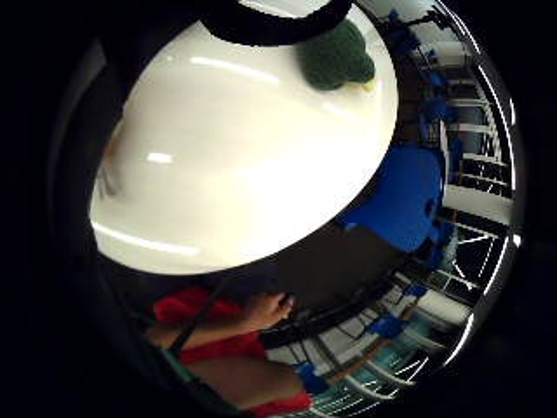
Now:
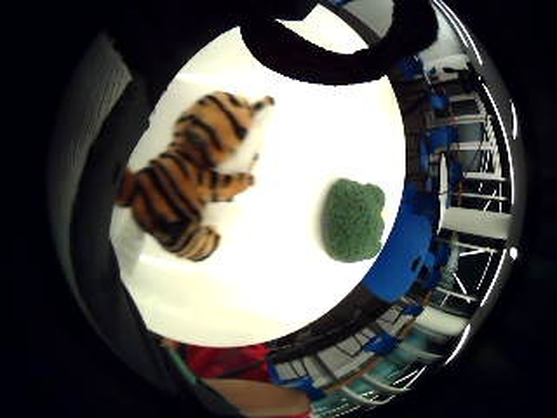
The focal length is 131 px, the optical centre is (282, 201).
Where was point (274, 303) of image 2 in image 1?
[230, 134]
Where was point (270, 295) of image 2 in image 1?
[225, 110]
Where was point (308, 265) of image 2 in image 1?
[283, 84]
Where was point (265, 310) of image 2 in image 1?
[214, 147]
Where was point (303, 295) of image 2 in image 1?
[282, 138]
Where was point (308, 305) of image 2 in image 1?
[295, 175]
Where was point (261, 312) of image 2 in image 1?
[208, 150]
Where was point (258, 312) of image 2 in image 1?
[202, 147]
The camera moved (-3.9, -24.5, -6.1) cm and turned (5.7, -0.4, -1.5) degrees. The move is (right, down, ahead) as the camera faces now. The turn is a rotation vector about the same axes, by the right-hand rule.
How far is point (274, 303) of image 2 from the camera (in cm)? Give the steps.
Same point in image 1: (230, 134)
Lens distortion: too large to triangulate
Estimated depth: about 19.6 cm
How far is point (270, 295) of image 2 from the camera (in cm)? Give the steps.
Same point in image 1: (225, 110)
Lens distortion: too large to triangulate
Estimated depth: about 18.9 cm
